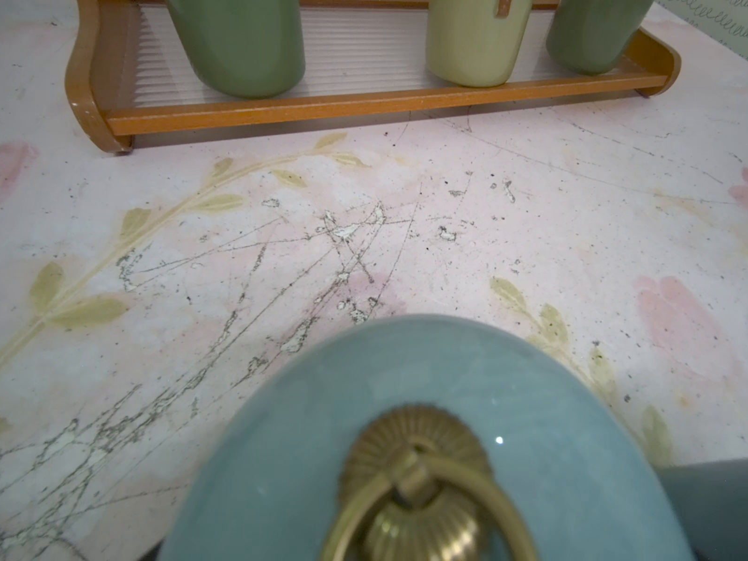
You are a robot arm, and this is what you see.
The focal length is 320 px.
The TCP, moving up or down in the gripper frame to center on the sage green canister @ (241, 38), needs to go 11.9 centimetres up.
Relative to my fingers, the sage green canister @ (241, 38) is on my left.
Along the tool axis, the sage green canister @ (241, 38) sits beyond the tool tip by 15.8 centimetres.
